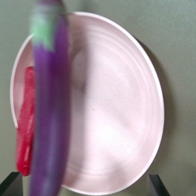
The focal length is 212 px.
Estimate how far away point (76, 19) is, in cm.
21.2
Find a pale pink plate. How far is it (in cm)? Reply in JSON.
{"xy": [113, 110], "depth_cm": 22.7}
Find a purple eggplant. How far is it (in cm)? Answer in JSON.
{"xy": [50, 114], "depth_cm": 20.5}
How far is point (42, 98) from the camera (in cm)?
20.3
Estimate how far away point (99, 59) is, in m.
0.226
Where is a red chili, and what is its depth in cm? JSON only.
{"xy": [25, 131], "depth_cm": 24.6}
